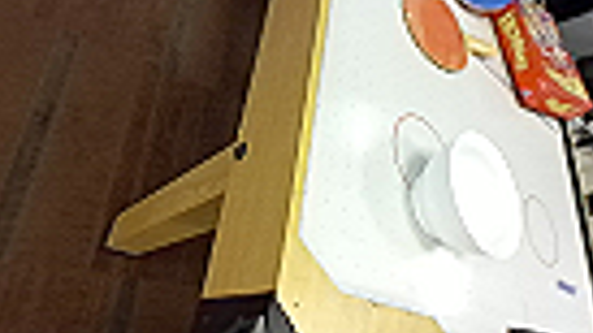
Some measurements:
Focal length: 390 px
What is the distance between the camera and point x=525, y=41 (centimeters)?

76.7 centimeters.

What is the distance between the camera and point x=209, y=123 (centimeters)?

124.3 centimeters.

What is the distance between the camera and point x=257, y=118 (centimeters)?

47.4 centimeters.

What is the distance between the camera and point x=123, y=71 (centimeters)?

113.6 centimeters.

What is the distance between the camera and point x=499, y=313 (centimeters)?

52.6 centimeters.

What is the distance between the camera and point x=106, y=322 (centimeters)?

93.8 centimeters.

